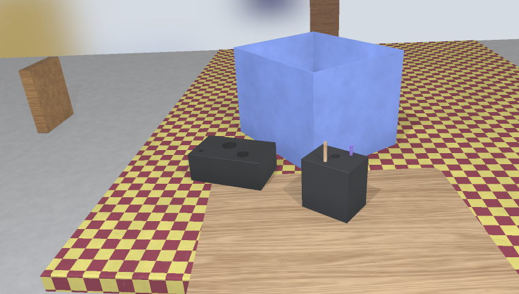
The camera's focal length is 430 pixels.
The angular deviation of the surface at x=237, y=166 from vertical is 0 deg.
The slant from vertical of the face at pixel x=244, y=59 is 0 deg.
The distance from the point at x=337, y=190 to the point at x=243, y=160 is 16.0 centimeters.
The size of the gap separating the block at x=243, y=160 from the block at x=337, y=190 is 7.7 centimeters.
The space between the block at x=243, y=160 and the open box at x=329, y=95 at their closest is 3.0 centimeters.
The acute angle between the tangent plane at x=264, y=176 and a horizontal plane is 90 deg.
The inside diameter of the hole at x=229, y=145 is 2.6 centimeters.
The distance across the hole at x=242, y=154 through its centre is 2.1 centimeters.
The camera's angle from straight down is 64 deg.
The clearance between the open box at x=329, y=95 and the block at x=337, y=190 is 4.2 centimeters.
